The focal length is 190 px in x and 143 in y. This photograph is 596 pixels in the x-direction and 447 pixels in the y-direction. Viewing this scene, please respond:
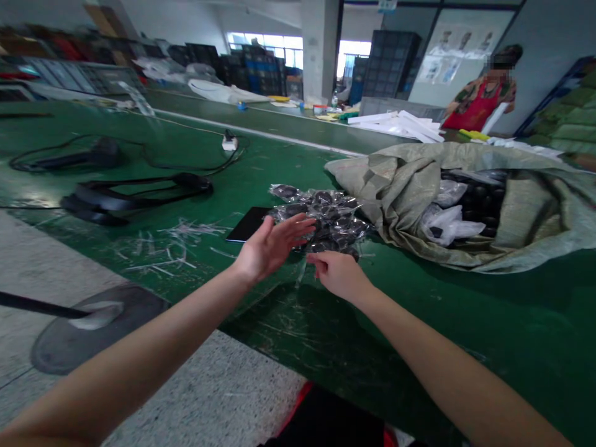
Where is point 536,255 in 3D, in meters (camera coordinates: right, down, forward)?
(0.472, 0.084, 0.289)

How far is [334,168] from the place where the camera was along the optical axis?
28.85 inches

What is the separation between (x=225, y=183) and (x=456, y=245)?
0.75 metres

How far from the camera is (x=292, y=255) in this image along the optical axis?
43.6 cm

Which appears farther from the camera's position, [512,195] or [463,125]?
[463,125]

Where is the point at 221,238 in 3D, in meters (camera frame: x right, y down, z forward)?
(-0.173, 0.048, 0.501)

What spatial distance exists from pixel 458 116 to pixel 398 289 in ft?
8.09

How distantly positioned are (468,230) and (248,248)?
47.6 centimetres

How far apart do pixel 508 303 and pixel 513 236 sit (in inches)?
7.57

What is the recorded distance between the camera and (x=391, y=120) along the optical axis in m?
1.26

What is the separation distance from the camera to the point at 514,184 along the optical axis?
0.45 metres

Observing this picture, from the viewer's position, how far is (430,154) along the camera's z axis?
0.59 m

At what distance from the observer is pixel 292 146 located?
108.4 cm

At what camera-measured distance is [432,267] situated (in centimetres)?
38.7

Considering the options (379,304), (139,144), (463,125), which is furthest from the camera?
(463,125)

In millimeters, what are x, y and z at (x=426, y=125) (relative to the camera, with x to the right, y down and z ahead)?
(840, -865, 1131)

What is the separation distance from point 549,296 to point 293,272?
1.870 feet

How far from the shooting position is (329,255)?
1.018ft

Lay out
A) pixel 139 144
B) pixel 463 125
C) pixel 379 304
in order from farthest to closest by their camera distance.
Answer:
pixel 463 125 → pixel 139 144 → pixel 379 304

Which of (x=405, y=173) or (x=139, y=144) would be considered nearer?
(x=405, y=173)

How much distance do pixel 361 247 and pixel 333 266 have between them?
191mm

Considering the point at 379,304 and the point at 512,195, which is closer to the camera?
the point at 379,304

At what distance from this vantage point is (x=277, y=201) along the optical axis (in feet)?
2.18
